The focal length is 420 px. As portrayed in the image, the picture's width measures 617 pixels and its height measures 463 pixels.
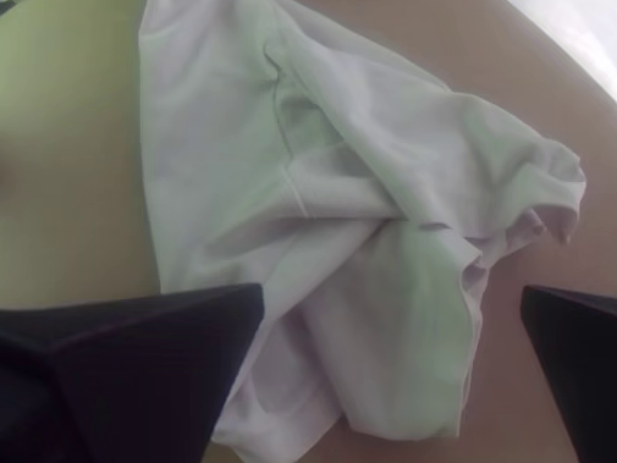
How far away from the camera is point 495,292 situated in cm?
24.5

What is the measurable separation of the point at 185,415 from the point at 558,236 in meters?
0.243

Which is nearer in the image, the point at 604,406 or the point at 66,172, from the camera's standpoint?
the point at 604,406

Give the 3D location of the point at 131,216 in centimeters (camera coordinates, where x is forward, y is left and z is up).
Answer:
(30.0, 13.6, 0.8)

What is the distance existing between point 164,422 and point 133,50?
0.407 meters

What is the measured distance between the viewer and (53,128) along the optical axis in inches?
13.80

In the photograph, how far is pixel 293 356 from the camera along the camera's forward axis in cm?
24.3

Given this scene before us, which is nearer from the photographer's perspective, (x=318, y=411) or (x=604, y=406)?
(x=604, y=406)

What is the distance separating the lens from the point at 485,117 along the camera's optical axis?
0.228 metres

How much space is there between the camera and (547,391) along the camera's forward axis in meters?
0.215

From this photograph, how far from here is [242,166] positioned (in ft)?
0.899

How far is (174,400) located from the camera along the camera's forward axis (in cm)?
7.2

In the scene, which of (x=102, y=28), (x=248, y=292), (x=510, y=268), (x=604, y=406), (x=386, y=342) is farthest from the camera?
(x=102, y=28)

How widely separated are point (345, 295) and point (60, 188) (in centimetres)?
26.3

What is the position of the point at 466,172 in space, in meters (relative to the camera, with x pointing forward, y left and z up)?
(0.230, -0.091, 0.034)

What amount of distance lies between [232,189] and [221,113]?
0.065 metres

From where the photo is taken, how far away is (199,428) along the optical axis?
81mm

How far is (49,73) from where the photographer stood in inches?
15.27

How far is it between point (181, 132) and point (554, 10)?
0.597 metres

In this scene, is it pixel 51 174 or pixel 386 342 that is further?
pixel 51 174

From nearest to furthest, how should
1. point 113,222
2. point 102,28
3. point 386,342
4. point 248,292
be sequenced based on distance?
1. point 248,292
2. point 386,342
3. point 113,222
4. point 102,28

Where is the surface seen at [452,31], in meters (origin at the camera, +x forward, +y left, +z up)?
(0.338, -0.128, 0.185)
